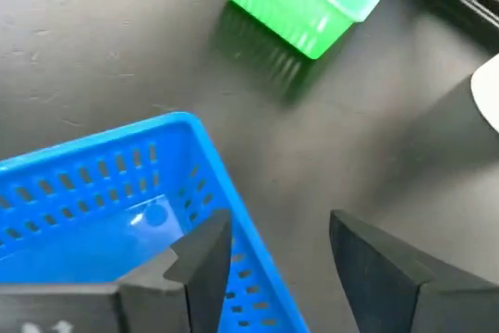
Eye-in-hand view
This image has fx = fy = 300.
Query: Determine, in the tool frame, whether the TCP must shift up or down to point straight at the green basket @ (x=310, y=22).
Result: up
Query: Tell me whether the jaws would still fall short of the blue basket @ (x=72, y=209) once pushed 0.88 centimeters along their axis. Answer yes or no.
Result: yes
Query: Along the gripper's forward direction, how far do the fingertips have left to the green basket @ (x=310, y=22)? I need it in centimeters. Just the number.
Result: 14.0
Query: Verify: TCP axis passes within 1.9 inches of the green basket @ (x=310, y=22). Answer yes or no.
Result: no
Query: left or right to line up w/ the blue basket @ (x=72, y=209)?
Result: left
